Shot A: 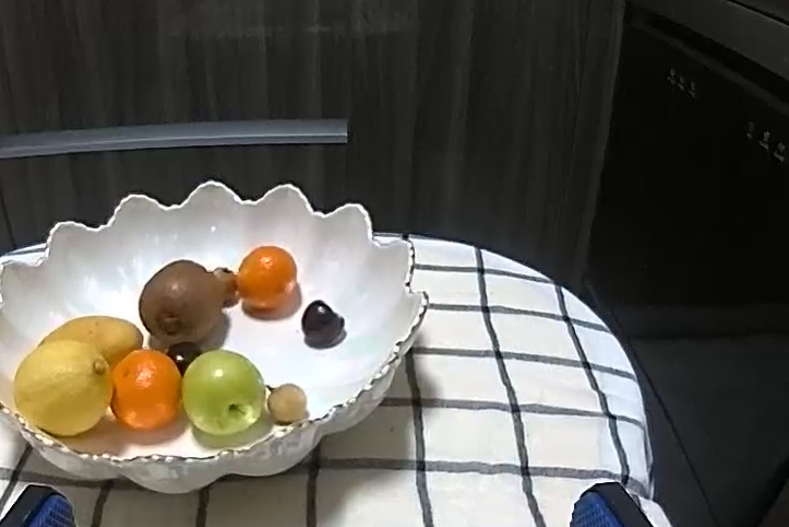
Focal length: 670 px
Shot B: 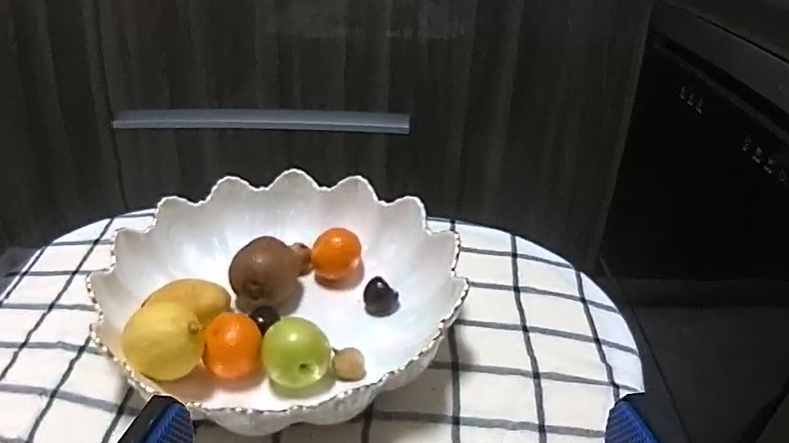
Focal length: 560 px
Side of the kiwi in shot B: left.
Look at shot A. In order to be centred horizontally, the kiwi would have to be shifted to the right.
